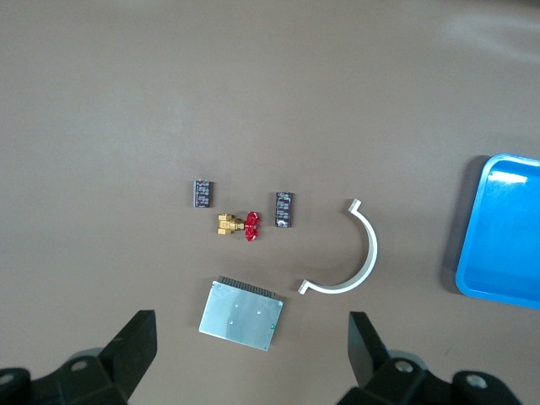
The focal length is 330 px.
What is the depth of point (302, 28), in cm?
57.4
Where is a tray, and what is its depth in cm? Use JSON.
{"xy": [499, 261], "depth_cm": 61.5}
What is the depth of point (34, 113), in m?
0.578
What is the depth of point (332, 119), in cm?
58.9
